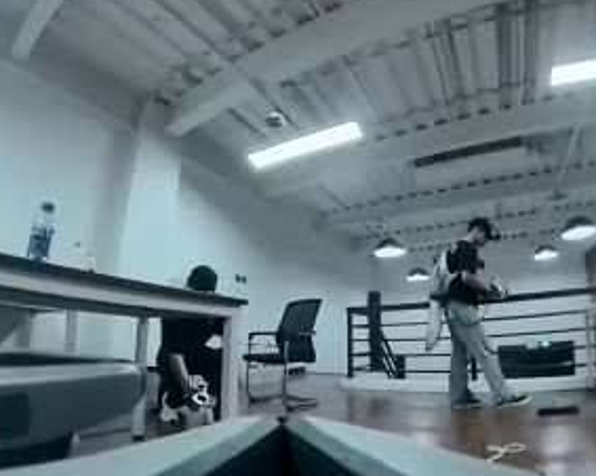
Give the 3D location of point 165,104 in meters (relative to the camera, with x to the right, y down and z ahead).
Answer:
(-1.375, -1.415, 3.050)

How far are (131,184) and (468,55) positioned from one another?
323.9cm

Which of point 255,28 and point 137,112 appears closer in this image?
point 255,28

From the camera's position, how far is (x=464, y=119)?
10.768 feet

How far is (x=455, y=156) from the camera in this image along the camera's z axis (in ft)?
12.279

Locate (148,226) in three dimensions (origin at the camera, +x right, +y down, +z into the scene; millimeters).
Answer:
(-1367, -116, 2735)

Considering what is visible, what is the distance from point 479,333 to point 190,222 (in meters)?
3.000

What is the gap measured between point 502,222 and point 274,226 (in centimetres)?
442.9

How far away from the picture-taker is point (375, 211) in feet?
18.011

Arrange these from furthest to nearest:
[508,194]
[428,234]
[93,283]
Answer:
1. [428,234]
2. [508,194]
3. [93,283]

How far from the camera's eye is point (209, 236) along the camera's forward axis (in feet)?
11.875

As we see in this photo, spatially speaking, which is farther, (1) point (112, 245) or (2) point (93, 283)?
(1) point (112, 245)

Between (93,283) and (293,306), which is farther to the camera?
(293,306)

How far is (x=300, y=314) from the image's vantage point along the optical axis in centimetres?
289.9

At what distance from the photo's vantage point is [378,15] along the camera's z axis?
1.942 m

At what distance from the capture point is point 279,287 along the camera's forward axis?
4.591 meters

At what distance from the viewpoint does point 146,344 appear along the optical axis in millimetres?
1589

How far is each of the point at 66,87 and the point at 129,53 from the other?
64.1 centimetres

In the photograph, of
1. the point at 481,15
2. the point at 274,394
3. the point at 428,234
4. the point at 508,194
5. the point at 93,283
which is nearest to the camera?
the point at 93,283

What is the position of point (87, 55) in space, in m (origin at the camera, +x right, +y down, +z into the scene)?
(-1.882, -1.678, 2.342)

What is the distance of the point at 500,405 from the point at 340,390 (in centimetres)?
167.2

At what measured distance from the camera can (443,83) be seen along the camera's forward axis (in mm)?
2837

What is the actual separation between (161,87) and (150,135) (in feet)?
1.649
